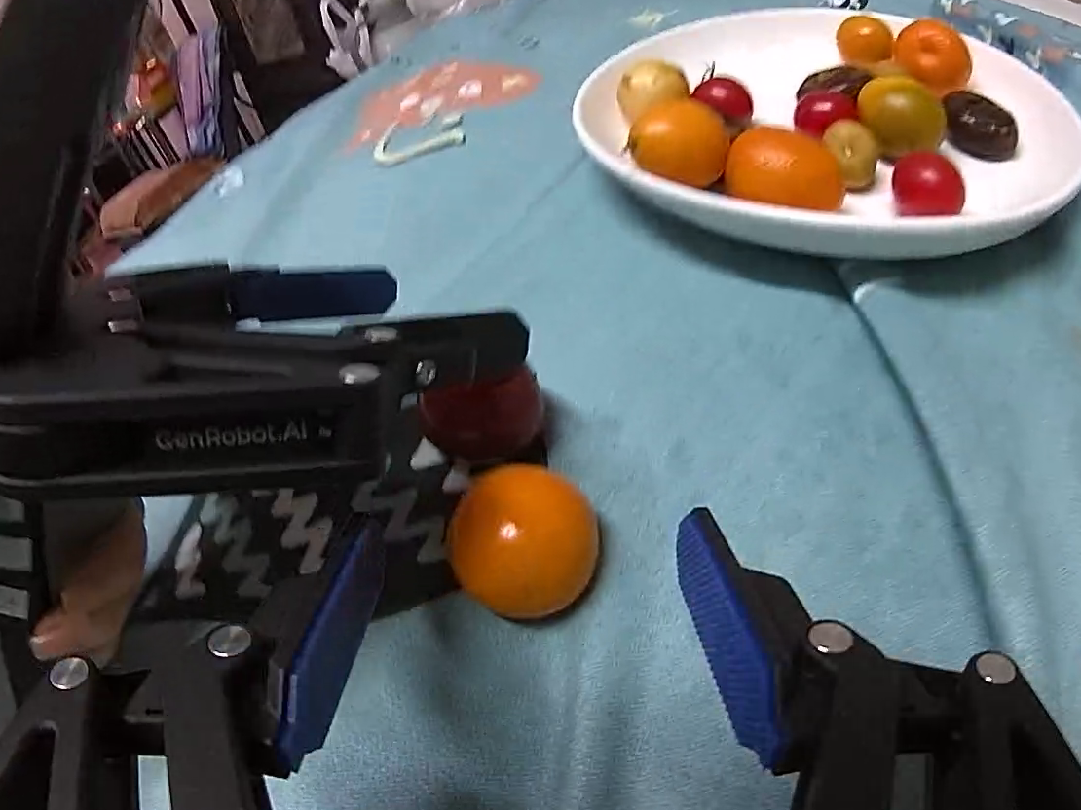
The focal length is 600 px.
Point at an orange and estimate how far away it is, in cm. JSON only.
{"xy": [522, 540], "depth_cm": 13.1}
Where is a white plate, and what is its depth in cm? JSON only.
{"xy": [761, 48], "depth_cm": 31.9}
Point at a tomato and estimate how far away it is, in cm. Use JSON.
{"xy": [928, 184], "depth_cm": 17.4}
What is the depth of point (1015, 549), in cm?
10.3
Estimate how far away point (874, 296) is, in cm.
17.5
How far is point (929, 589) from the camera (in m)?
0.115
